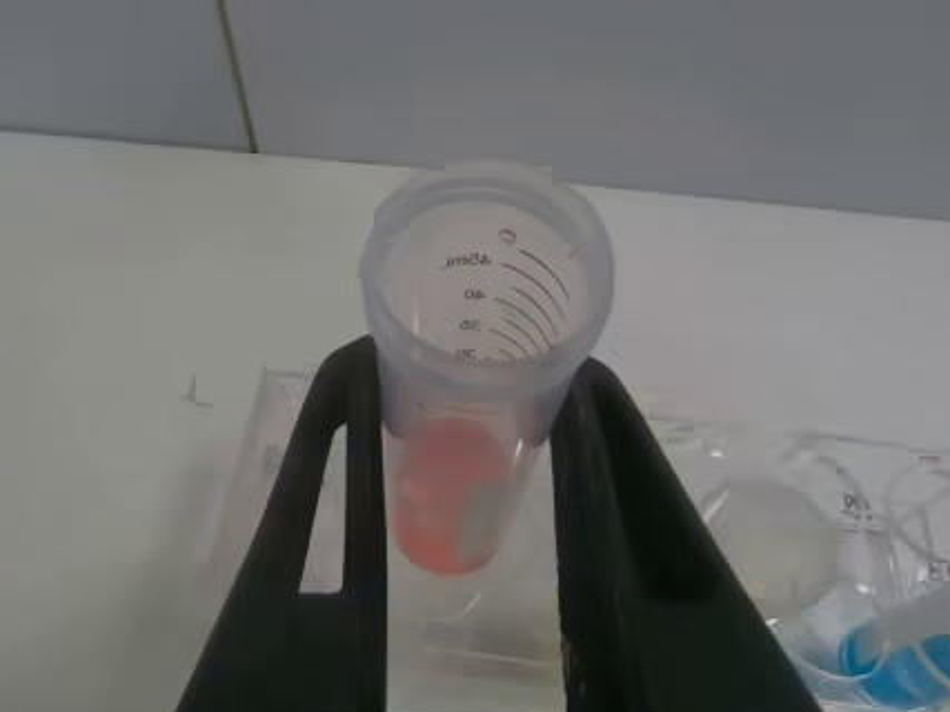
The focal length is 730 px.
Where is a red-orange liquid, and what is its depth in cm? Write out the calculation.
Location: (457, 470)
Edge pixels: (398, 484), (496, 506)
Size in the image = √((496 − 398)² + (506 − 484)²) = 100 px
Real size ≈ 1.8 cm
Distance from the camera = focal length × real size / size in the image = 730 × 1.8 / 100 = 13.1 cm
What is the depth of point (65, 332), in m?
0.333
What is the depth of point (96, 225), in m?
0.368
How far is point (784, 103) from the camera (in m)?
0.328
